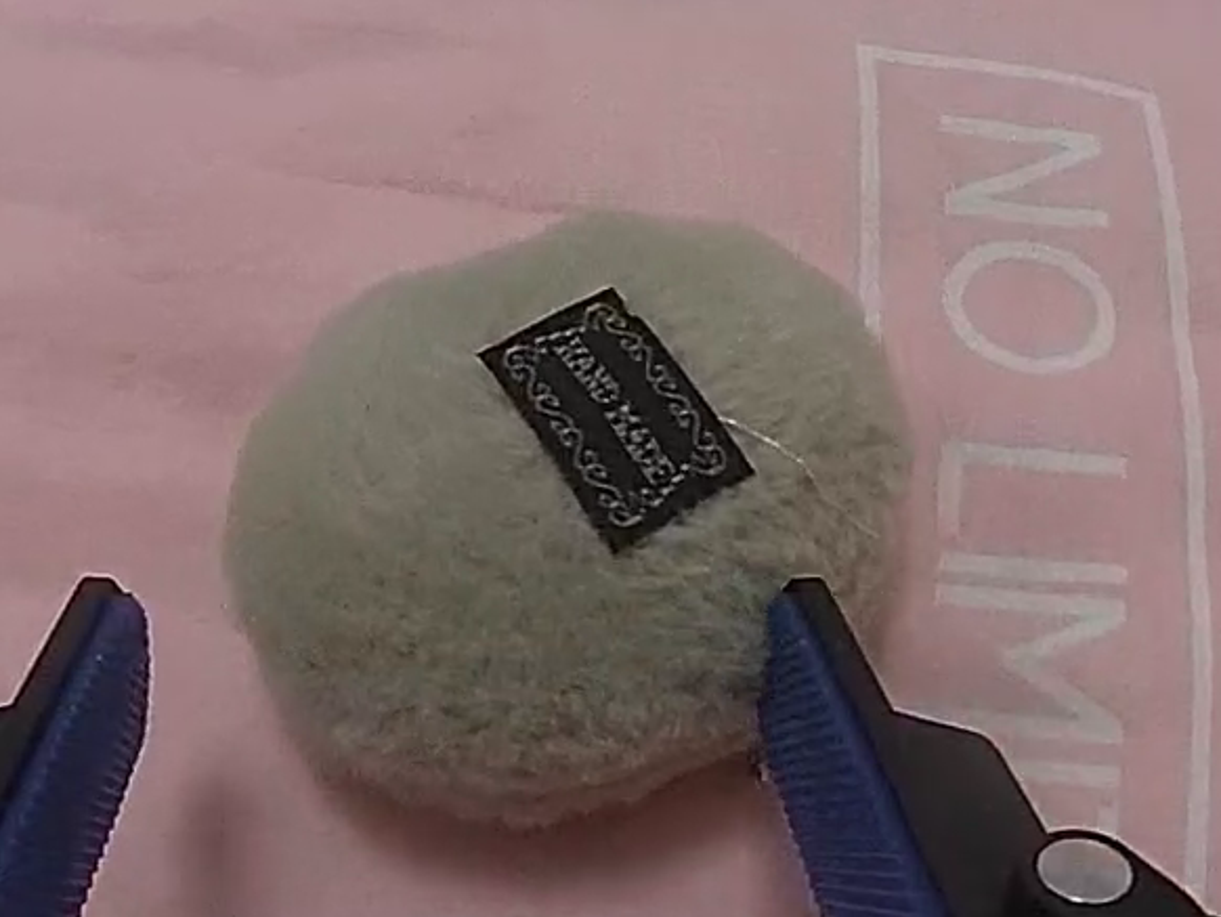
the fluffy pouch real width: 2.8 in
sensor-to-fluffy pouch distance: 4.5 in
